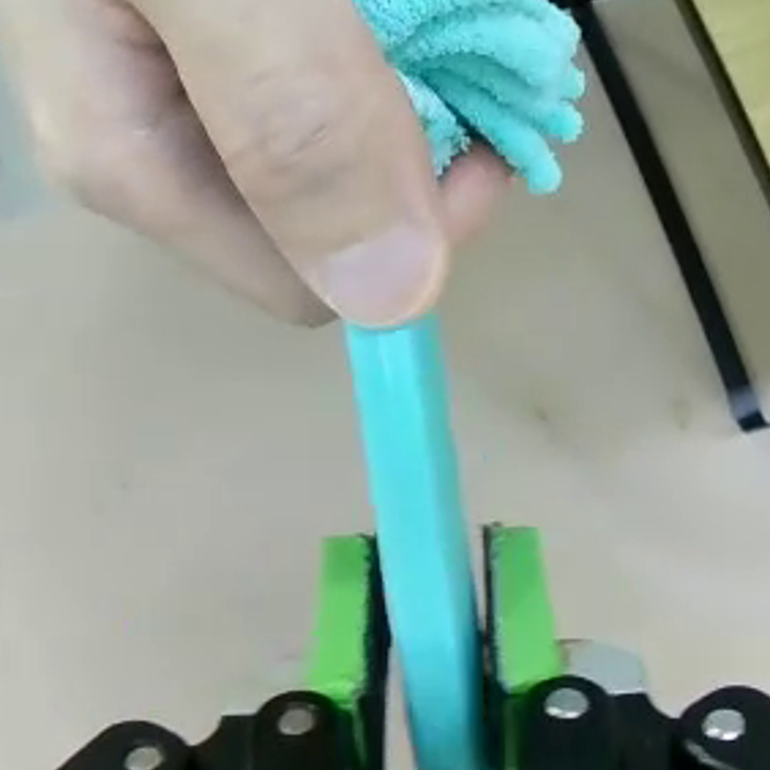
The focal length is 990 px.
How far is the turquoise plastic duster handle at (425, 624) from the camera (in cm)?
13.0
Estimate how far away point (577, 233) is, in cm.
42.3
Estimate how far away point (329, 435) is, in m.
0.427
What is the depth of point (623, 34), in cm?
43.8
